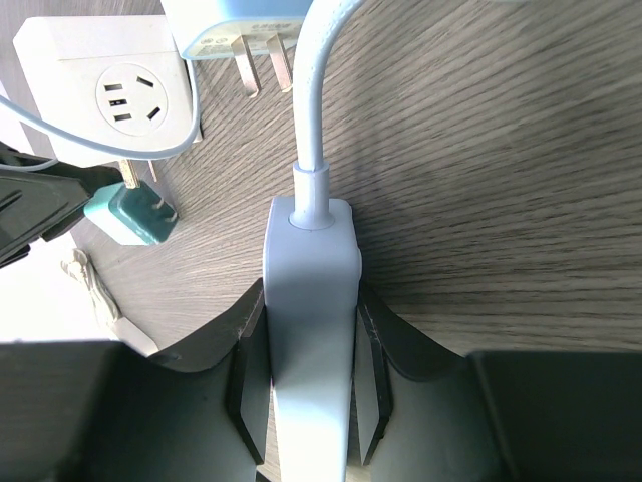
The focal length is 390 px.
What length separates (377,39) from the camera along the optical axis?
0.108 metres

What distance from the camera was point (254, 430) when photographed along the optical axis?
79 millimetres

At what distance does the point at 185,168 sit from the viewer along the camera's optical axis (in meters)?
0.237

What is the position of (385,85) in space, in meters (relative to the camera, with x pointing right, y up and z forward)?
(0.018, 0.044, 0.111)

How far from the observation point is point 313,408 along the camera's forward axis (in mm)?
135

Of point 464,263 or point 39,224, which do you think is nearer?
point 464,263

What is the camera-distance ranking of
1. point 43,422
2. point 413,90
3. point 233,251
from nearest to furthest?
point 43,422 → point 413,90 → point 233,251

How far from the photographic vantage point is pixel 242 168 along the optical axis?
0.187m

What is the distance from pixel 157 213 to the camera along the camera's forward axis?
259 mm

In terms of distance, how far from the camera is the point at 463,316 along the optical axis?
0.120 m

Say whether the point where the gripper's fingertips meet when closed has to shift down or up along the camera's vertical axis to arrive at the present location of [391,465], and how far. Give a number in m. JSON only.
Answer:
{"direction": "down", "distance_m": 0.022}

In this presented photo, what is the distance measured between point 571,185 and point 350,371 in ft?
0.272

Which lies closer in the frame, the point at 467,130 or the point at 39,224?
the point at 467,130

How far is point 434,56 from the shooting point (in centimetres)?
9.7

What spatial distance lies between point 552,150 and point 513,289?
0.125ft

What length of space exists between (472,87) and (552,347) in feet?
0.227

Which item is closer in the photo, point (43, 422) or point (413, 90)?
point (43, 422)

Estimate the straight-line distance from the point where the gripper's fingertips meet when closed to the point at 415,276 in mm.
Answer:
40

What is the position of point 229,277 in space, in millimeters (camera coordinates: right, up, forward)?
(-58, -23, 246)

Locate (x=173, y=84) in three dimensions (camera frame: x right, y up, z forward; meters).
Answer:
(-0.071, 0.074, 0.185)

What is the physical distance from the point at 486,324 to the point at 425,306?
0.021 meters

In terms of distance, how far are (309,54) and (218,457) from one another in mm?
79

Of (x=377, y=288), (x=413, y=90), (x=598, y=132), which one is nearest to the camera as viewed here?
(x=598, y=132)

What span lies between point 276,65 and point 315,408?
11.2 cm

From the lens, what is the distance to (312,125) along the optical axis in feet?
0.320

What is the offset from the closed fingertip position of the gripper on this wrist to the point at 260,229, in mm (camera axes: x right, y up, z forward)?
(-28, 23, 45)

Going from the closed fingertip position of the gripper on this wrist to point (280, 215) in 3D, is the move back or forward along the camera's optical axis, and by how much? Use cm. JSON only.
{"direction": "back", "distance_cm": 2.8}
